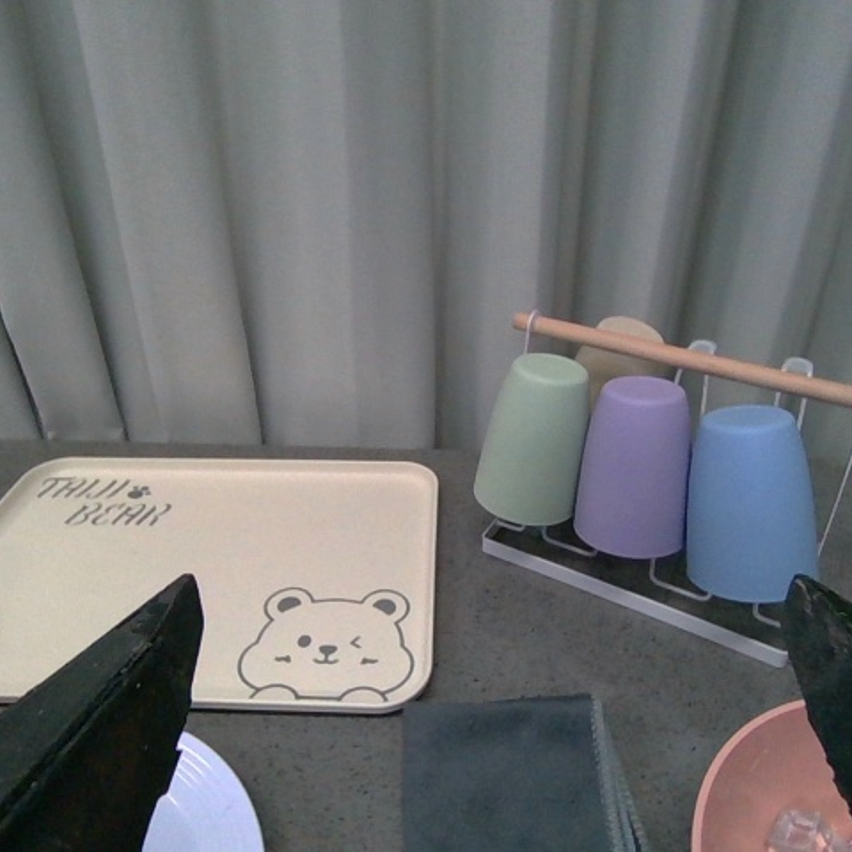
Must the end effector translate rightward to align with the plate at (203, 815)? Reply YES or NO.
NO.

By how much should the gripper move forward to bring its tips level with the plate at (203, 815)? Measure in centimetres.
13.2

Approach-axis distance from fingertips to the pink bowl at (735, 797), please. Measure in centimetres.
11.6

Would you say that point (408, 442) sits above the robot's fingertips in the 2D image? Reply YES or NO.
YES.

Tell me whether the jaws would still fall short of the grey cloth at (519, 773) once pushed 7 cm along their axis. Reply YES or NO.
YES.

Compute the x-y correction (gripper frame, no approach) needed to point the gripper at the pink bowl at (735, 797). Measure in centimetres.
13.4 right, then 23.0 down

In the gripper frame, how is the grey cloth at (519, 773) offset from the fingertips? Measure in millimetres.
46 right, then 285 down, then 166 forward

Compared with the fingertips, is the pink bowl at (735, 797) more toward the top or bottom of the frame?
Bottom.

